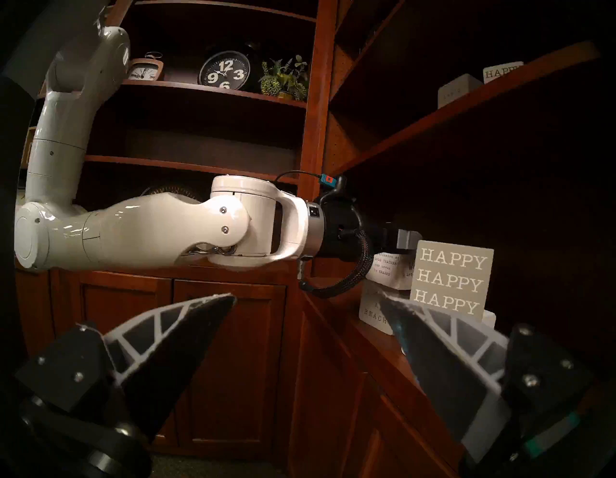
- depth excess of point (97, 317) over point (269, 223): 35.3 cm.
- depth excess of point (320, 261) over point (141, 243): 52.3 cm.
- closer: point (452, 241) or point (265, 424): Point (452, 241).
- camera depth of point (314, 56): 70.3 cm.
